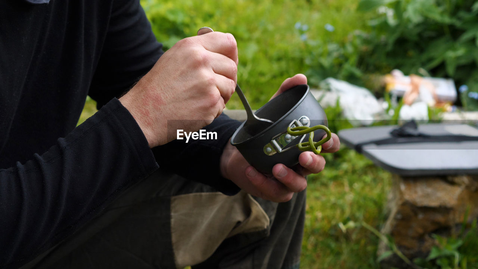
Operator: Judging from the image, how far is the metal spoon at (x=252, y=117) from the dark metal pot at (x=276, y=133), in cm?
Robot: 8.7 cm.
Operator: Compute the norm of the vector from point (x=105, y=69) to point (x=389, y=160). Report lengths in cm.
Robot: 53.1 cm.
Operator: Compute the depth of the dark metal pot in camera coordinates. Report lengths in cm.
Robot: 78.0 cm.
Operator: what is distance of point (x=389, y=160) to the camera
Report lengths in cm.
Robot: 120.9 cm.
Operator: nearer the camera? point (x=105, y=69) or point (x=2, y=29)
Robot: Point (x=2, y=29).
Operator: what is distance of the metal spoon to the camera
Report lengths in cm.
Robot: 86.0 cm.
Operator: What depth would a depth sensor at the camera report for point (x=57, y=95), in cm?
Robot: 87.1 cm.
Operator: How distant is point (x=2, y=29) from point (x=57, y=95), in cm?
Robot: 13.3 cm.
